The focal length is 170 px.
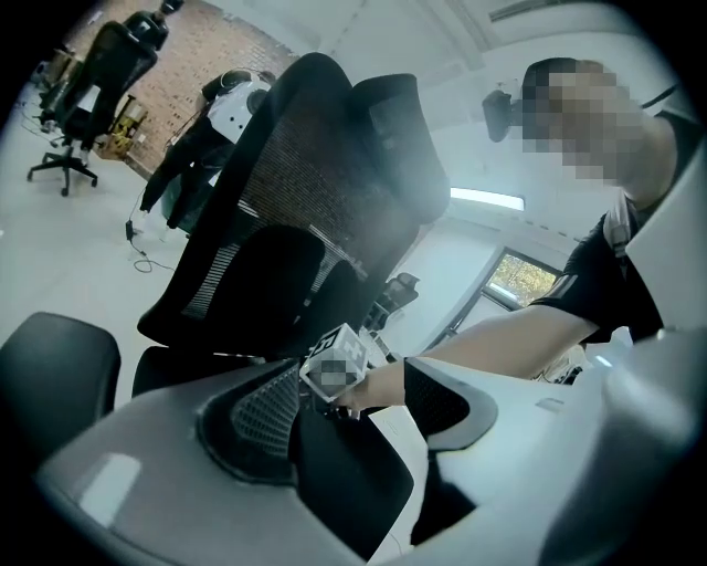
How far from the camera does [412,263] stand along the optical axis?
10.323 feet

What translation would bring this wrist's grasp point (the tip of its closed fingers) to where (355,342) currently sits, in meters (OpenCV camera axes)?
(-0.008, 0.040, 0.136)

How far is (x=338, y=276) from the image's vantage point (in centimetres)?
37.6

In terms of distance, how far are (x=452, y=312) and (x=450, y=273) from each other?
0.654 meters

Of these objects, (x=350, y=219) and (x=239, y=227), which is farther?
(x=350, y=219)

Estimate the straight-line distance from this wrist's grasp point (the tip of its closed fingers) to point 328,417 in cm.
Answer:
21.5

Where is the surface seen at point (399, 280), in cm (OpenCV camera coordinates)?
(59.0, -1.3, 217.8)

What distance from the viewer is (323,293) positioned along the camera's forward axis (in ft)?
1.202

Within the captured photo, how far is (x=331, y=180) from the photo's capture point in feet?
0.886

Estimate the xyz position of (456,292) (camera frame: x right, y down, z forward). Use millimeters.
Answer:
(1572, 174, 2346)

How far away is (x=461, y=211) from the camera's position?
8.820 ft

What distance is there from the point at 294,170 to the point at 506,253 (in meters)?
3.302

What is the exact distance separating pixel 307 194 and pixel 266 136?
0.354ft

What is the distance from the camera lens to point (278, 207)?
23.2 cm

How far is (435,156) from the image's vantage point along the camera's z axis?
1.114ft

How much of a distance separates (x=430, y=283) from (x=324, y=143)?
9.308 ft

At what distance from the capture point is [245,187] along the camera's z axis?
187 millimetres

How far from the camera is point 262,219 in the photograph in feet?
0.734

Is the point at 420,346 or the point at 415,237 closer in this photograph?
the point at 415,237

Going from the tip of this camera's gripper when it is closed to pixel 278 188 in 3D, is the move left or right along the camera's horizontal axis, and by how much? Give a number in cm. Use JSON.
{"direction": "left", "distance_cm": 12.2}

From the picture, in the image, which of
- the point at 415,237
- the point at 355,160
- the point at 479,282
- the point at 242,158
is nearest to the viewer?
the point at 242,158

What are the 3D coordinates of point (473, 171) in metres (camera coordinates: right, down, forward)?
(1.648, -1.525, 1.791)

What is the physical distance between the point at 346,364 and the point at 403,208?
390 mm

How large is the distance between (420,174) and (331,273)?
0.316 meters

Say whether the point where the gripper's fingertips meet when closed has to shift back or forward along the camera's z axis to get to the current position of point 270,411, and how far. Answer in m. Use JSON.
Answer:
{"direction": "back", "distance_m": 0.036}

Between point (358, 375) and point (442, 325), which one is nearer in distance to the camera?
point (358, 375)

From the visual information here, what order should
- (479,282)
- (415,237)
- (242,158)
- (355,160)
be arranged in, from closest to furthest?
(242,158)
(355,160)
(415,237)
(479,282)
